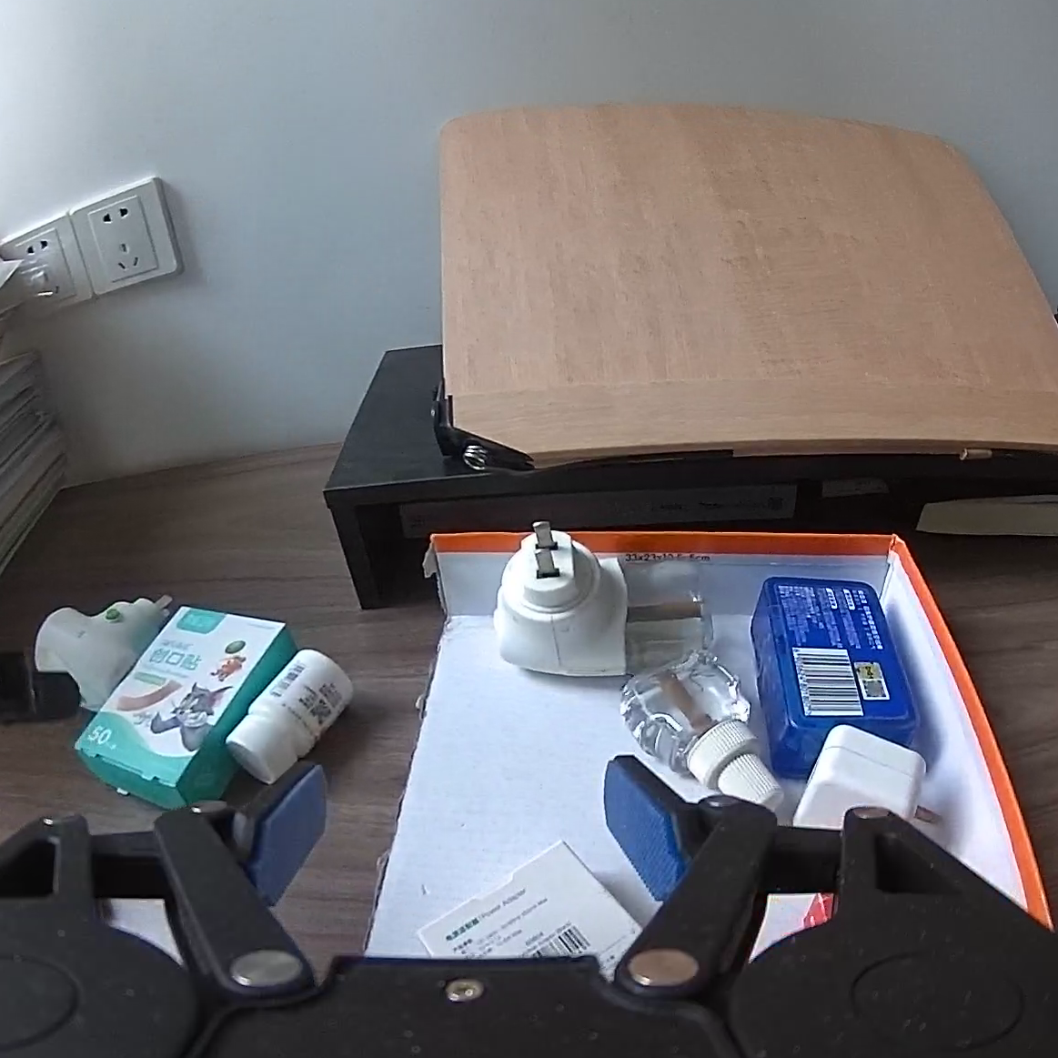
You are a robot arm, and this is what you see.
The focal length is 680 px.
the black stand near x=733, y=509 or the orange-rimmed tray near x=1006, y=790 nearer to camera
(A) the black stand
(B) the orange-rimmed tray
B

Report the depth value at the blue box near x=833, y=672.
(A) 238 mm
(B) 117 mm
A

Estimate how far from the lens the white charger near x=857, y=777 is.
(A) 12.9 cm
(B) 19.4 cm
B

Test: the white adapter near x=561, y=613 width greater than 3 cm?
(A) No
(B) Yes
B

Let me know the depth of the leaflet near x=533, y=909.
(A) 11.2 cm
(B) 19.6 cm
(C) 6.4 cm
B

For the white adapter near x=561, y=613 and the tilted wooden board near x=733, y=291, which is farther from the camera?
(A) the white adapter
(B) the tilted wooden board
B

